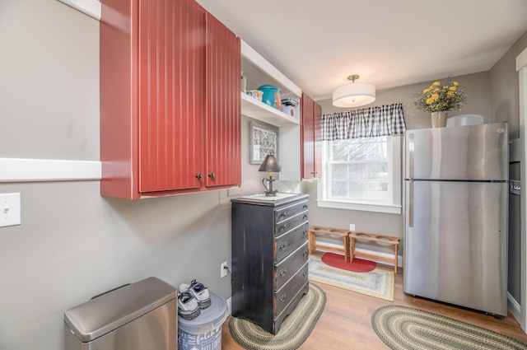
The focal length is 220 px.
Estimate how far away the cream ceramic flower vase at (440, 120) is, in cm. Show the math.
Edge pixels: (430, 118), (447, 118)
True span across the line of sight ≈ 17.6 cm
Span in pixels = 447 - 430 = 17 px
Distance = focal length × true span / span in pixels = 220 × 17.6 / 17 = 227.8 cm
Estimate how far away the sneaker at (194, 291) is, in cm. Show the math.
Edge pixels: (181, 283), (210, 305)
True span across the line of sight ≈ 24.9 cm
Span in pixels = √((210 - 181)² + (305 - 283)²) = 36 px
Distance = focal length × true span / span in pixels = 220 × 24.9 / 36 = 152.2 cm
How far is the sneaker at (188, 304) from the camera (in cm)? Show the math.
Edge pixels: (188, 292), (188, 320)
True span across the line of sight ≈ 18.0 cm
Span in pixels = 320 - 292 = 28 px
Distance = focal length × true span / span in pixels = 220 × 18.0 / 28 = 141.4 cm
